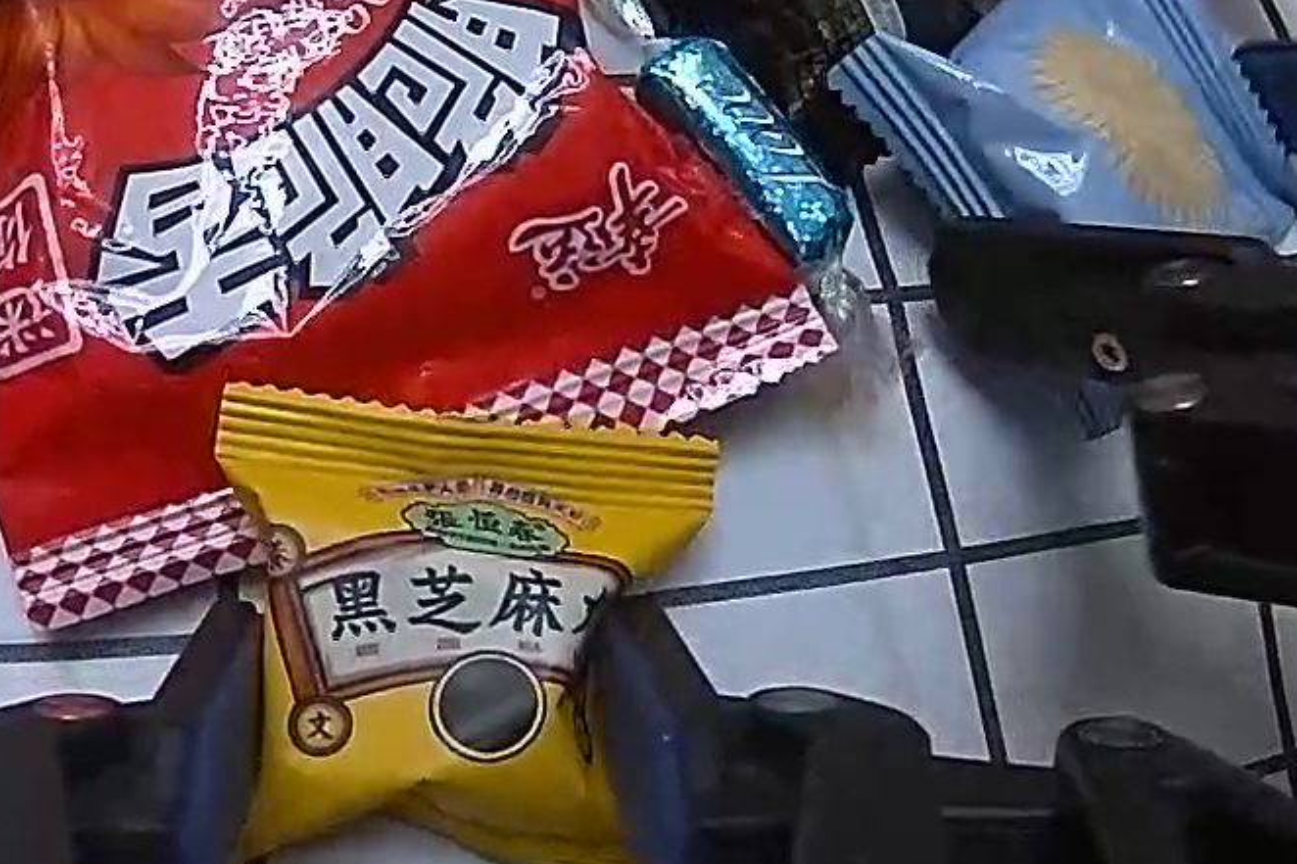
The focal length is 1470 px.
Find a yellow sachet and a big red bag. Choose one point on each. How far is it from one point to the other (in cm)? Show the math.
Yellow sachet: at (443, 551), depth ≈ 14.5 cm
Big red bag: at (302, 126), depth ≈ 17.4 cm
Difference across the image ≈ 4.8 cm
Depth difference = 17.4 − 14.5 = 2.9 cm
Straight-line distance = √(difference across the image² + depth difference²) = √(4.8² + 2.9²) = 5.6 cm
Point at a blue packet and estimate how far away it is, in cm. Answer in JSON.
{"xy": [1096, 100], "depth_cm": 18.6}
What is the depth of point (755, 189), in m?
0.18
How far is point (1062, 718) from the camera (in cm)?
17.4
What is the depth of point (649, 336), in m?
0.17
